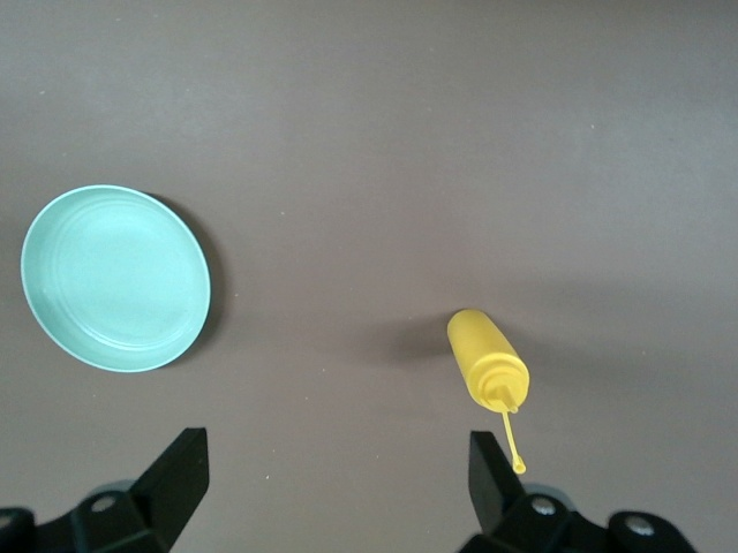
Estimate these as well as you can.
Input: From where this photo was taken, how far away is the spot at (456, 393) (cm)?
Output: 49.3 centimetres
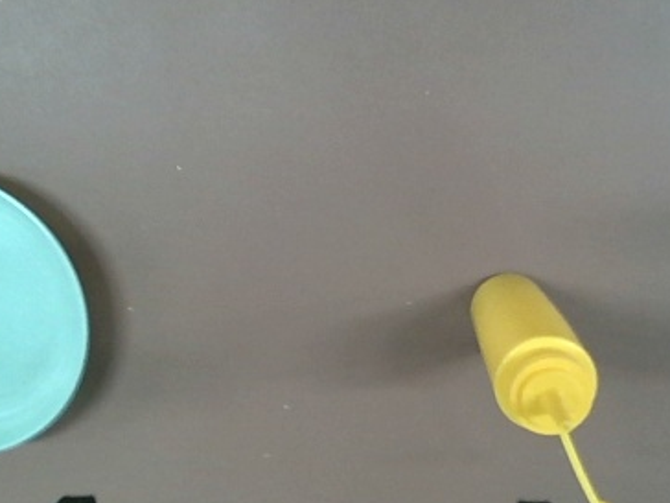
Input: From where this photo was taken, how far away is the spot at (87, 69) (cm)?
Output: 45.4 centimetres
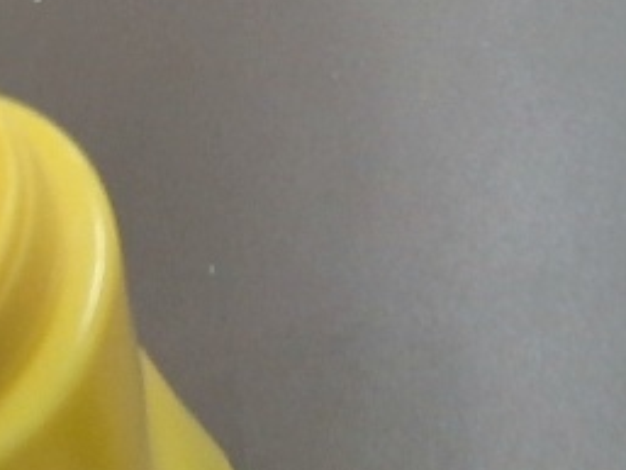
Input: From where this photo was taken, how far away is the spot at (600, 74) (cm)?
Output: 27.0 centimetres
